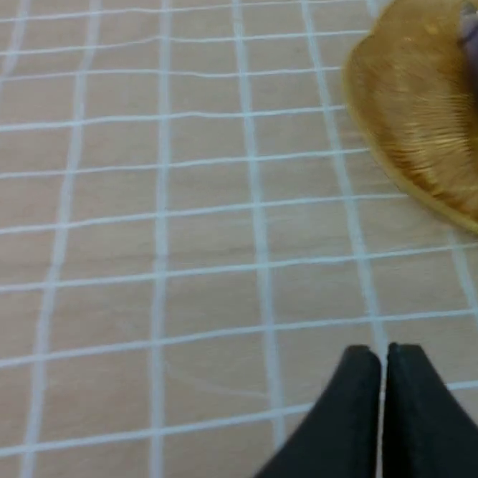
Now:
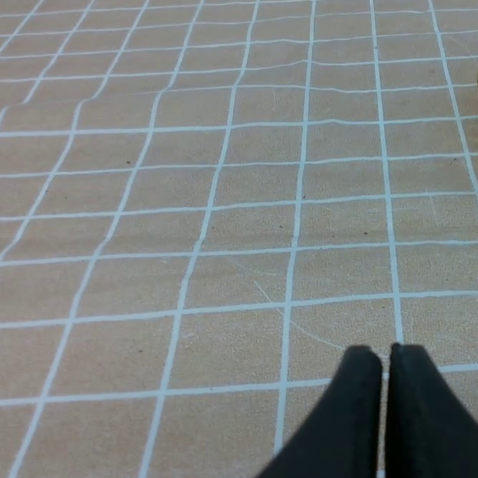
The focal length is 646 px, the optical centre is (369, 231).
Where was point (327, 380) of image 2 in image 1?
[200, 424]
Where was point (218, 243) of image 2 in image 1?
[76, 269]
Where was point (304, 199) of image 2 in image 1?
[167, 211]
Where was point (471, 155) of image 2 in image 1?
[341, 153]
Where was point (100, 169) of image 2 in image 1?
out of view
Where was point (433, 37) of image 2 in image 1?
[300, 6]
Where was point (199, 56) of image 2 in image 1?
[40, 31]
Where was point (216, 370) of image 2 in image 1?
[82, 423]
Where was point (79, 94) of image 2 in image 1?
out of view
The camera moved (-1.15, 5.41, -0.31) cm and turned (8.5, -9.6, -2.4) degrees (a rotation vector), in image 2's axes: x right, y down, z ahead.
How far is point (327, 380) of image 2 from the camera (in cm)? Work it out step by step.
Match in image 1: (200, 424)
Lens distortion: small
With the camera's turn undone = (200, 424) rotated by (-8.5, 9.6, 2.4) degrees = (296, 521)
Disparity in y = 521 - 380 = 141 px
Pixels from centre = 521 - 231 = 290 px
Depth = (focal length * move down - pixels from centre * move ahead) / disparity = (646 * 5.41 - 290 * (-0.31)) / 141 = (3494.86 - (-89.9)) / 141 = 3584.76 / 141 = 25.4 cm
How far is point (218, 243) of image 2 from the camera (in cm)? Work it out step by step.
Match in image 1: (76, 269)
Lens distortion: small
With the camera's turn undone = (76, 269) rotated by (-8.5, 9.6, 2.4) degrees = (191, 352)
Disparity in y = 352 - 243 = 109 px
Pixels from centre = 352 - 231 = 121 px
Depth = (focal length * move down - pixels from centre * move ahead) / disparity = (646 * 5.41 - 121 * (-0.31)) / 109 = (3494.86 - (-37.51)) / 109 = 3532.37 / 109 = 32.4 cm
